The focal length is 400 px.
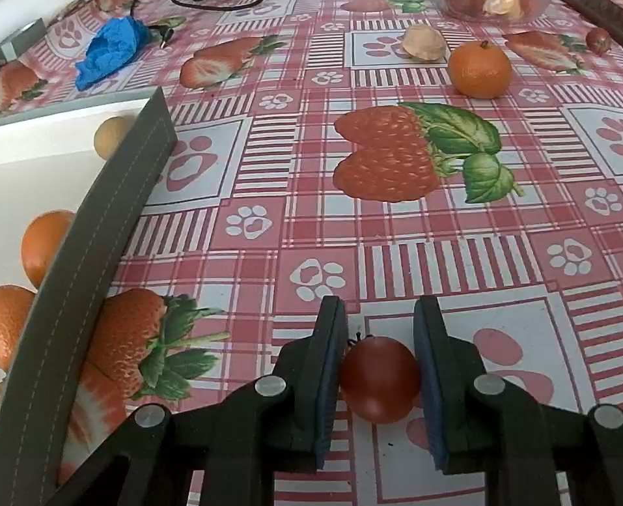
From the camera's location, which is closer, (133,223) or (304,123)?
(133,223)

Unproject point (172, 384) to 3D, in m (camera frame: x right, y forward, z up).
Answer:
(-0.048, 0.125, -0.044)

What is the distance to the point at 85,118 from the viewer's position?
0.667ft

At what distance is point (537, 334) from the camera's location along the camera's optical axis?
0.115 metres

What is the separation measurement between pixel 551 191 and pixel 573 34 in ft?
0.769

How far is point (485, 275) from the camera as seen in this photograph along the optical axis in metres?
0.133

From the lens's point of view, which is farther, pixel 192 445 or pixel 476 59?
pixel 476 59

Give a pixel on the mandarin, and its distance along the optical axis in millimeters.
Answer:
[480, 69], 182 millimeters

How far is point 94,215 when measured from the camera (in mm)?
141

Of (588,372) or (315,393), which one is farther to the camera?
(588,372)

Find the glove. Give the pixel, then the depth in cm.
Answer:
(112,53), 30.1 cm

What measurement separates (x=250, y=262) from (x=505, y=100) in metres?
0.171

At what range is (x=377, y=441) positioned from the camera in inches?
4.16

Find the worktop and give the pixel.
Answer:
(519, 183)

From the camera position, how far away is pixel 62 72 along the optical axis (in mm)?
334

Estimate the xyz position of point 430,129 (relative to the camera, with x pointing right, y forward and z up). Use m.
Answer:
(0.060, 0.190, 0.063)

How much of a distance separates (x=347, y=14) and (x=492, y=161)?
0.228 metres

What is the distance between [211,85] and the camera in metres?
0.251

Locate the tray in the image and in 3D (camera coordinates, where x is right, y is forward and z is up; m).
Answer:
(83, 235), at (-0.087, 0.135, 0.004)

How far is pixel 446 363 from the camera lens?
0.268 feet

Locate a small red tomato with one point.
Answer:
(380, 379)
